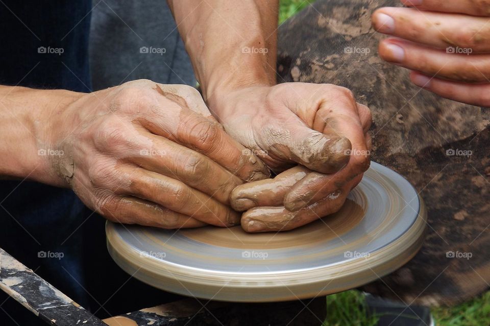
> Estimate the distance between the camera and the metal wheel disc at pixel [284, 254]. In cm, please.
63.6 centimeters from the camera.
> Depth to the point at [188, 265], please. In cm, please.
I'd say 62.9 centimeters.
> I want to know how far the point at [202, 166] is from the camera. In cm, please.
Roughly 65.8 centimeters.
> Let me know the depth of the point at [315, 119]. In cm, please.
The camera is 68.7 centimeters from the point at [315, 119].
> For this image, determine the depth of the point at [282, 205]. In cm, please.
Looks like 66.6 centimeters.
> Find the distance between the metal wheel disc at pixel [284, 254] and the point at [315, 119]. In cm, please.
Around 12.2 centimeters, point to point.
